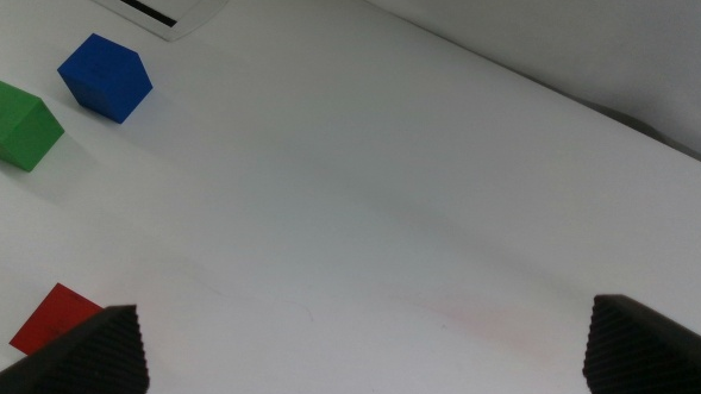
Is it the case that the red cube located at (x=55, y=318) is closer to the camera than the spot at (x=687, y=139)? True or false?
True

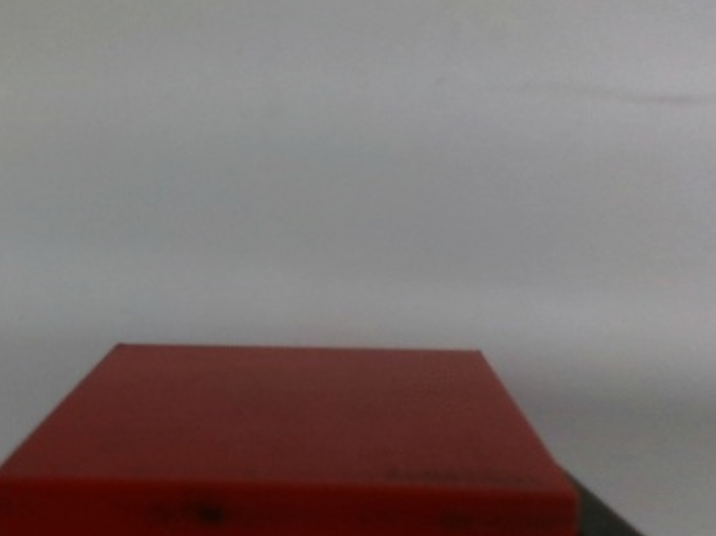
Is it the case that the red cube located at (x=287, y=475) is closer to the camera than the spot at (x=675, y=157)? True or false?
True

